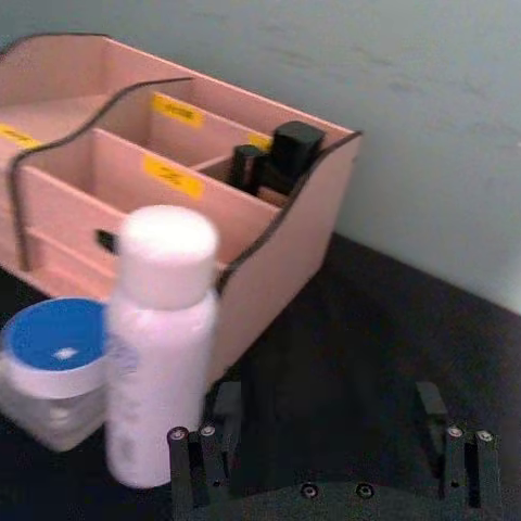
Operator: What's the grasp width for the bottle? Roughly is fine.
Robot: 4 cm
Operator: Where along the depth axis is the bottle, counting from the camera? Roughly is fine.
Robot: 15 cm
